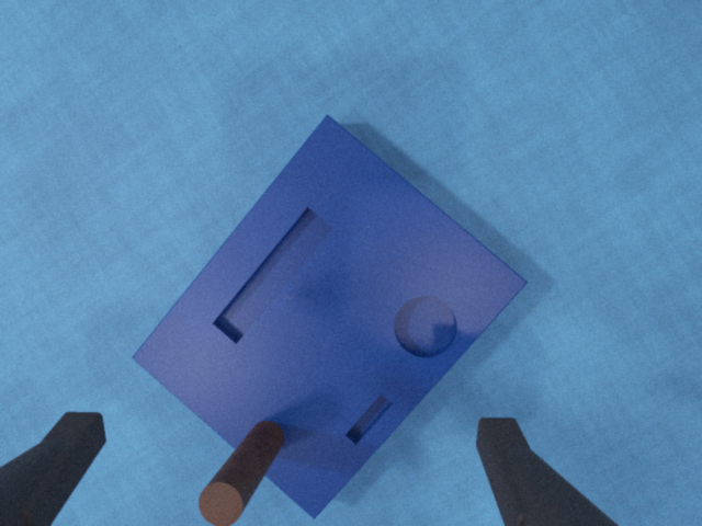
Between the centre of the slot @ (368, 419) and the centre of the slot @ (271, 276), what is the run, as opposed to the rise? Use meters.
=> about 0.060 metres
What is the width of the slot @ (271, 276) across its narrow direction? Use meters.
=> about 0.011 metres
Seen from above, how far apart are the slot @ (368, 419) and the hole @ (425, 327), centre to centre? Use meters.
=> about 0.038 metres
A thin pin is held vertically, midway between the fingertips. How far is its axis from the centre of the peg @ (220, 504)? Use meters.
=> about 0.039 metres
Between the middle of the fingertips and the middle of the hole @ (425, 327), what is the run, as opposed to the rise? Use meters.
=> about 0.032 metres
